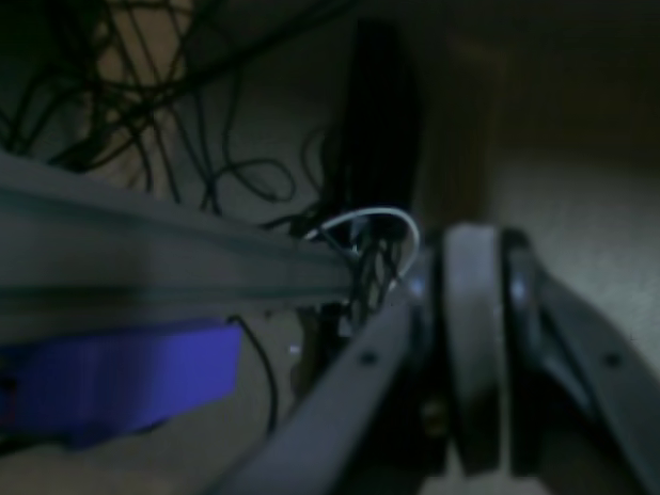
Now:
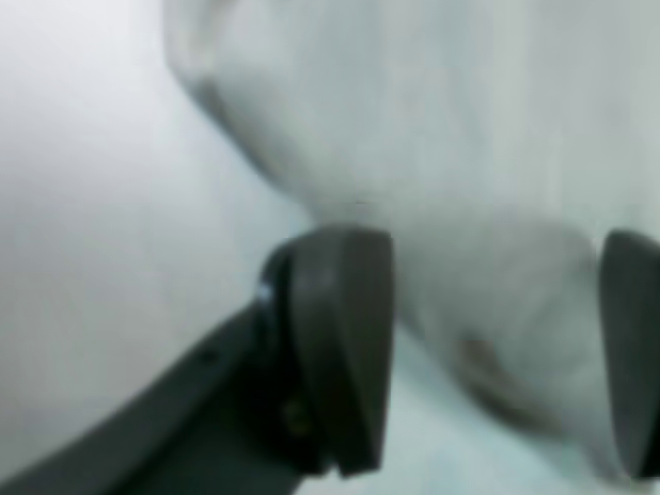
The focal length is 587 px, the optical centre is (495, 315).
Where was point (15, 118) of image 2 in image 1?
out of view
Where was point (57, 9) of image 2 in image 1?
out of view
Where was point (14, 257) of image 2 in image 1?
out of view
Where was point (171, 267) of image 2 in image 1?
out of view
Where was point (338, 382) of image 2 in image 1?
on the gripper
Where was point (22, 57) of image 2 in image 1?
out of view
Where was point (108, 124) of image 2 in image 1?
out of view
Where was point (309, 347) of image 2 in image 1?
on the gripper
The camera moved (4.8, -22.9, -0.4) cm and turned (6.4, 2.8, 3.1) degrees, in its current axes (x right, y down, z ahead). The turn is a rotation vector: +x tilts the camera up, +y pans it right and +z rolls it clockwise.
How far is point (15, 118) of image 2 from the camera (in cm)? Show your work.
Match in image 1: out of view, so can't triangulate
Depth by eye ~ 17.0 cm
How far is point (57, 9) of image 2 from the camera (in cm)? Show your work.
Match in image 1: out of view, so can't triangulate
Depth by eye ~ 17.2 cm
